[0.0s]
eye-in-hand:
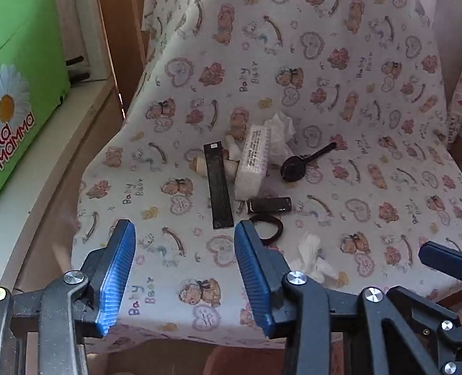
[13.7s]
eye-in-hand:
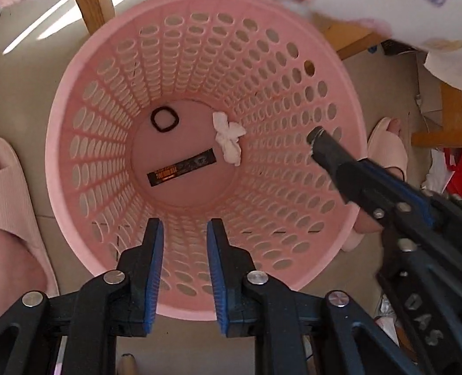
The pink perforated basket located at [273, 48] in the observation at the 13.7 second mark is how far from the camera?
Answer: 8.5 inches
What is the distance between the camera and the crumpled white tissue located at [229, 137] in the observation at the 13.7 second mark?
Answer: 14.7 inches
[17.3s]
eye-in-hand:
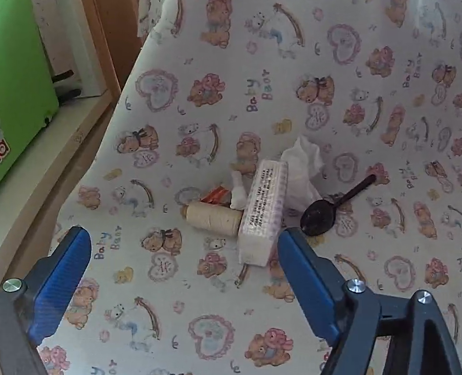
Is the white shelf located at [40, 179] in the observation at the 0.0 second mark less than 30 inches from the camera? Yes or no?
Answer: yes
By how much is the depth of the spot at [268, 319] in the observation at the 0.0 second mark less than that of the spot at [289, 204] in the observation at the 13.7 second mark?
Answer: 7.9 inches
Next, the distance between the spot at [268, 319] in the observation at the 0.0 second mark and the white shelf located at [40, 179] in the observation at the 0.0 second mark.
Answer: 12.6 inches
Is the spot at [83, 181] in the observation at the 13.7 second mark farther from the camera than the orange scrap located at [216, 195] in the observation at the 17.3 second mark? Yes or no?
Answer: no
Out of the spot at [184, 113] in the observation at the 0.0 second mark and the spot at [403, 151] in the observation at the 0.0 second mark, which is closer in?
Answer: the spot at [184, 113] in the observation at the 0.0 second mark
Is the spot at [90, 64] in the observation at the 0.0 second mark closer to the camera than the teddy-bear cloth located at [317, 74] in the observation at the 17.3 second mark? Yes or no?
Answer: no
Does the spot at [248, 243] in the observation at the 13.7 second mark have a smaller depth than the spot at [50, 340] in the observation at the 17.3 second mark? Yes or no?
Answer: no
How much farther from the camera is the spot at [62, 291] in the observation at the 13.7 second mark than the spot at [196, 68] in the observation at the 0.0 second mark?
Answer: 2.7 inches
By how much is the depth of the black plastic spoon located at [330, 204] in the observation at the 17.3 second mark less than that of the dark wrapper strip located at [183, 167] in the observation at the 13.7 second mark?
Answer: 5.3 inches
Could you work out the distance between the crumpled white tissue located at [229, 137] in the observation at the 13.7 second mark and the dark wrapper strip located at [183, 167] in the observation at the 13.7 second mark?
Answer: 3.1 inches
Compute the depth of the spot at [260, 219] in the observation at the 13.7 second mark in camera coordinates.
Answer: 11.8 inches
